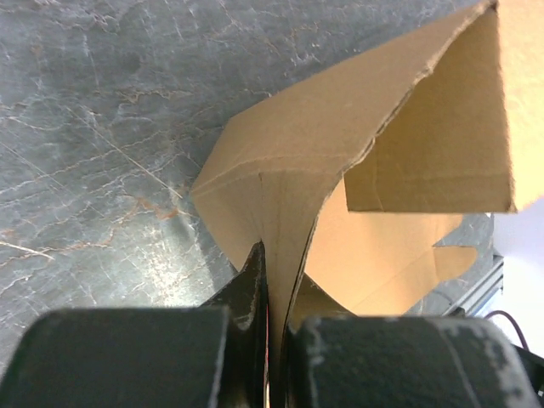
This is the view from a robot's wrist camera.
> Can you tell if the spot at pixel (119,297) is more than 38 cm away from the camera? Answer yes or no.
no
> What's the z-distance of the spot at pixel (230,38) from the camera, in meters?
Maybe 0.258 m.
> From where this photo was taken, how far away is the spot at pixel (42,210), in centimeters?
Roughly 19.5 cm from the viewpoint.
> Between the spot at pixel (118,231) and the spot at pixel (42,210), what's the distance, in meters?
Best guess: 0.045 m.
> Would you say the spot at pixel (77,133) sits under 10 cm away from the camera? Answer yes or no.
no
